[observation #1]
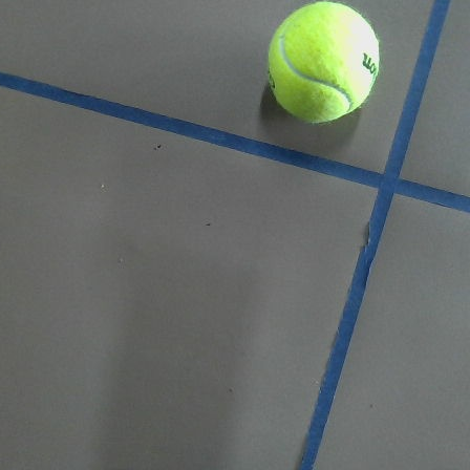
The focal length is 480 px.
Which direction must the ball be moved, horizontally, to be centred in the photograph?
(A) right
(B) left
(B) left
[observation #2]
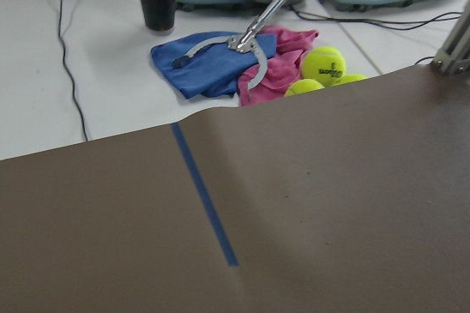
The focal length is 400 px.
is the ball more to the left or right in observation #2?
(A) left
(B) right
(B) right
